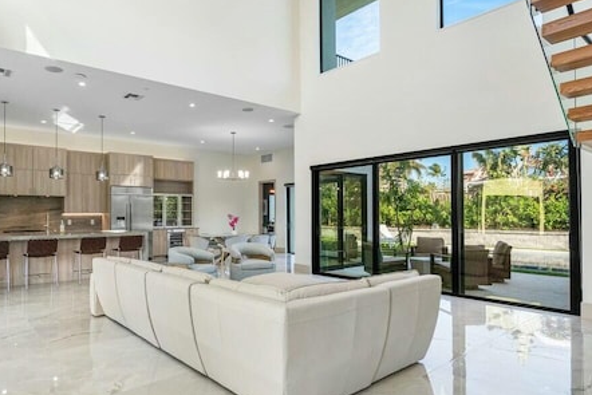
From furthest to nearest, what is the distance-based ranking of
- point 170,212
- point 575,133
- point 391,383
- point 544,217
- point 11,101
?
point 170,212 > point 11,101 > point 544,217 > point 575,133 > point 391,383

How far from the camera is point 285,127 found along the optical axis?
9756 mm

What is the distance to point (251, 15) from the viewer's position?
301 inches

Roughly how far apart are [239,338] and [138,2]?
5.67 meters

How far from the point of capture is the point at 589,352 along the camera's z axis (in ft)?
13.0

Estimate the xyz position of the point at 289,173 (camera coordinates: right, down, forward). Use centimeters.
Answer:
(-24, -72, 1258)

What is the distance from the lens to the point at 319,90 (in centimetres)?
812

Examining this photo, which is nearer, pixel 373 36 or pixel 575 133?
pixel 575 133

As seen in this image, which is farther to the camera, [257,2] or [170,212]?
[170,212]

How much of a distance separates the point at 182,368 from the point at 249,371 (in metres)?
0.94

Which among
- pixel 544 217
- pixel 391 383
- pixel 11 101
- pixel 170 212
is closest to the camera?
pixel 391 383

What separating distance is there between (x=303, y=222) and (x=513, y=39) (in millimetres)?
4536

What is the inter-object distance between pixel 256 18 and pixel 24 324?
21.0ft

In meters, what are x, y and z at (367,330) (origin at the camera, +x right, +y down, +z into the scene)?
(0.47, 0.91, 2.81)

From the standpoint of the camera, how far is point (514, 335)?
447 cm

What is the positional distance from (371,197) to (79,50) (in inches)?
206

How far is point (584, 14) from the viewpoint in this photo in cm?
337

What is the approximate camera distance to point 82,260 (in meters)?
7.32

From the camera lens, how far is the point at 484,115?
6089 millimetres

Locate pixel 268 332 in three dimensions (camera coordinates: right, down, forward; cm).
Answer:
(-17, 79, 232)

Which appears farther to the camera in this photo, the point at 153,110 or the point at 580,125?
the point at 153,110

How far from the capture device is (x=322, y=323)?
96.3 inches

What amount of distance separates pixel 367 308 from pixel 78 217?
9146 millimetres
